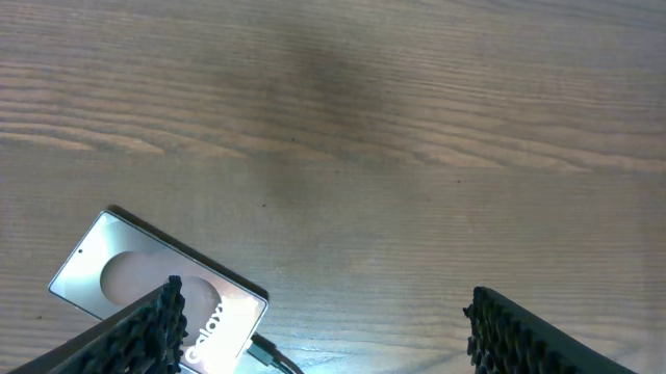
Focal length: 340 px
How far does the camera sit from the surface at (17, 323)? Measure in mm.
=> approximately 267 millimeters
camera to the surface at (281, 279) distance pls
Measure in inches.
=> approximately 12.0 inches
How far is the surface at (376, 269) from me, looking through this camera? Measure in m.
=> approximately 0.318 meters
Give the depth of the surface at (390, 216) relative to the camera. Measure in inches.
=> approximately 13.0 inches
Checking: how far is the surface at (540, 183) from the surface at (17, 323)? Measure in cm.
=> approximately 49.6 centimeters
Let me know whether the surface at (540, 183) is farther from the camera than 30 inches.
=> no
